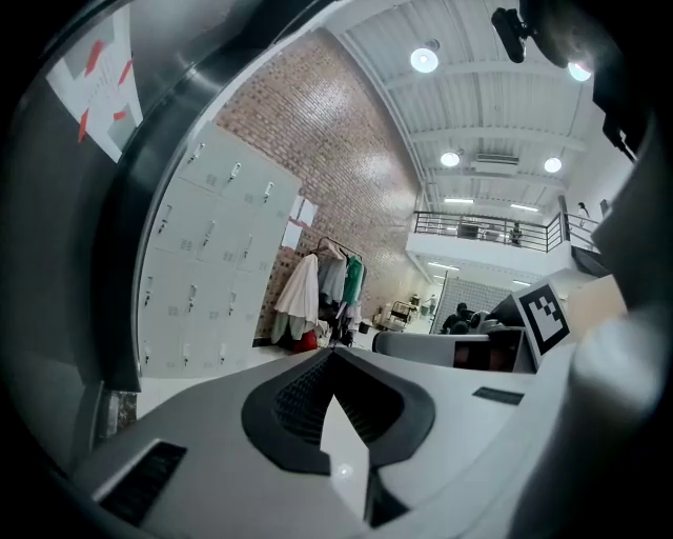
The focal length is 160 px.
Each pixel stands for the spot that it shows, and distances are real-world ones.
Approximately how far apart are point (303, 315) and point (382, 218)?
2.814 meters

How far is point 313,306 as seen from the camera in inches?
66.69

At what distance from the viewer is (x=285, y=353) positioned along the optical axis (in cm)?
176.7

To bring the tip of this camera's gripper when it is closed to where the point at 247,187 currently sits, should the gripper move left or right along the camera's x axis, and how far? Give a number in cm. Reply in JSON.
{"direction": "left", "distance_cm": 63.4}

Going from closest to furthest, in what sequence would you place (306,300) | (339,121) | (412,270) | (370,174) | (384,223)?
(306,300) < (339,121) < (370,174) < (384,223) < (412,270)

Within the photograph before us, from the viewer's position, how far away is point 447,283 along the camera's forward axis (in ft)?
10.222

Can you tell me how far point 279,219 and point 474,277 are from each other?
587.0 centimetres

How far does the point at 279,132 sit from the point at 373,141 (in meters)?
2.220

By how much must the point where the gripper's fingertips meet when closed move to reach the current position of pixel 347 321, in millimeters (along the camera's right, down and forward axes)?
(195, 848, 2356)

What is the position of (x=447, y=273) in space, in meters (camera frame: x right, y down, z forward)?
(2.411, 0.158, 2.976)

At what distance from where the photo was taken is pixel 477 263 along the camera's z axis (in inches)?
147.46

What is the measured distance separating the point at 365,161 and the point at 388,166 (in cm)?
106.5

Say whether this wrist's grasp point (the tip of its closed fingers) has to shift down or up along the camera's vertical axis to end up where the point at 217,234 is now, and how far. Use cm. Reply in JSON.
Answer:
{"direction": "up", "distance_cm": 26.4}

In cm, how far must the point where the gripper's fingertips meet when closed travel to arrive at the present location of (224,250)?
115.9

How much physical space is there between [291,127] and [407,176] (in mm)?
4158

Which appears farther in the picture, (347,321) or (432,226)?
(432,226)

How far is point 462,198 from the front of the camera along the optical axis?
17.848 feet

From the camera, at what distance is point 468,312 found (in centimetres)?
210.8

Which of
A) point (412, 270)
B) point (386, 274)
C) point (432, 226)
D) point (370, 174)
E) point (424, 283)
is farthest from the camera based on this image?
point (424, 283)

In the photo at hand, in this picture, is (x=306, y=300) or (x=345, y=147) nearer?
(x=306, y=300)

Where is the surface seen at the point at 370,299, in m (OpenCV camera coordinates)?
(0.876, 0.826, 3.775)

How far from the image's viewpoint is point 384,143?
3.032 m

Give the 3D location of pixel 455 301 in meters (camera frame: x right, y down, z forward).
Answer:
(2.921, 0.867, 3.236)

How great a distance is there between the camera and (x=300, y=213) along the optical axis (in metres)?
1.848

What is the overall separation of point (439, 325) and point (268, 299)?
11.409ft

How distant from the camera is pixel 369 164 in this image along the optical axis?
272.9 centimetres
